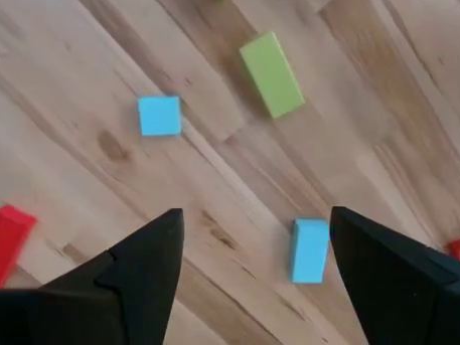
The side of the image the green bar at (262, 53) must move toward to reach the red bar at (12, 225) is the left.
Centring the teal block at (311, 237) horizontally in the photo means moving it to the left.
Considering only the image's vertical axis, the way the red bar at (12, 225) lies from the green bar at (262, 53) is down.
